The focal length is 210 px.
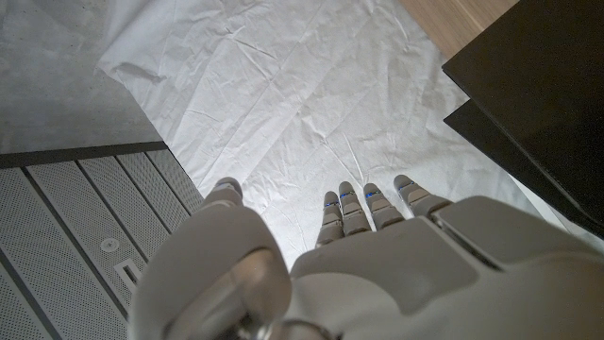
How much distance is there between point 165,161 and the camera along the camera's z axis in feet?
5.53

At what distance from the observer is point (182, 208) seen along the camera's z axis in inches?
61.19

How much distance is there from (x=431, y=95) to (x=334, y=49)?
26.8 centimetres

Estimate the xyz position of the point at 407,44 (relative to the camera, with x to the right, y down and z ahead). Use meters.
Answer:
(0.251, -0.299, 0.502)

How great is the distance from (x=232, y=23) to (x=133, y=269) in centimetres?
122.1

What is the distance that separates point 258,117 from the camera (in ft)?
2.19

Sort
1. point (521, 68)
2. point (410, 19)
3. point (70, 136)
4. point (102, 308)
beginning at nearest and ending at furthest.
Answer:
point (521, 68) < point (410, 19) < point (102, 308) < point (70, 136)

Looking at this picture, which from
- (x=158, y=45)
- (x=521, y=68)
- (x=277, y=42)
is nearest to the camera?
(x=521, y=68)

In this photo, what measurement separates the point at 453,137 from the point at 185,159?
2.877ft

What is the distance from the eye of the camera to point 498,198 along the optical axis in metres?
0.50

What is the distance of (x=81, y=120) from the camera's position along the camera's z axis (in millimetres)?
1138

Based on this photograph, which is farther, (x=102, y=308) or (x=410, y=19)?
(x=102, y=308)

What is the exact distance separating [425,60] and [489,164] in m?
0.27

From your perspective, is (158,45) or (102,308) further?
(102,308)

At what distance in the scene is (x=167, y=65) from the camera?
764mm

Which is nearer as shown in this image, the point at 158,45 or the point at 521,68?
the point at 521,68

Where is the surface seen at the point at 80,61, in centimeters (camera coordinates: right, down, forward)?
(-98.7, -48.4, 92.8)

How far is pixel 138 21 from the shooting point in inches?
29.12

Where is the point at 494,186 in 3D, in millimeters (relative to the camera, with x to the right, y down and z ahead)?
(459, 13, 502)

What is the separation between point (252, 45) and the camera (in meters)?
0.62

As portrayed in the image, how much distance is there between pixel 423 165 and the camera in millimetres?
540

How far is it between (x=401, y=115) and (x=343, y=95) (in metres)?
0.16

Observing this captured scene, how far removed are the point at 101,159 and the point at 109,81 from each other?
509mm
